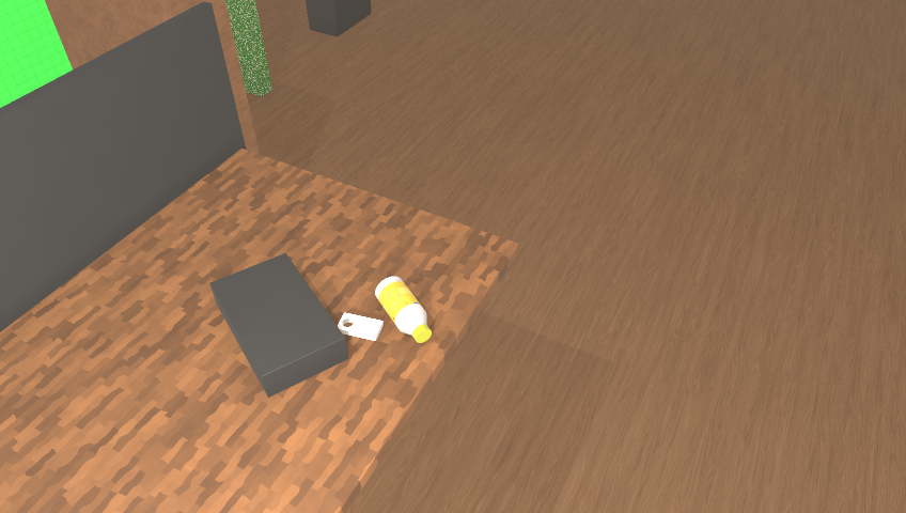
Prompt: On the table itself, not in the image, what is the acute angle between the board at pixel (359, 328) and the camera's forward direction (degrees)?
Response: about 75 degrees

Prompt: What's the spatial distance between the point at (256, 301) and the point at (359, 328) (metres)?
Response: about 0.177 meters

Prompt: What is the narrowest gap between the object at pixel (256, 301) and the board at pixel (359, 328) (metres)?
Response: about 0.009 meters

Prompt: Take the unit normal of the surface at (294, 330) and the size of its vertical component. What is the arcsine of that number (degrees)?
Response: about 90 degrees

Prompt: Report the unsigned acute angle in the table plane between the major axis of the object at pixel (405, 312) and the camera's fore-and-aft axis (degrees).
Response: about 31 degrees

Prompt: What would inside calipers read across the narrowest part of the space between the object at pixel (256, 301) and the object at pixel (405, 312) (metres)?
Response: about 0.094 meters

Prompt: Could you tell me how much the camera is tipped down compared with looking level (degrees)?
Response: about 43 degrees

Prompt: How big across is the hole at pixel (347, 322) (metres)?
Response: about 0.019 meters

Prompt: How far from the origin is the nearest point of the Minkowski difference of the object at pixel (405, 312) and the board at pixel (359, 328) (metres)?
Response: about 0.014 meters

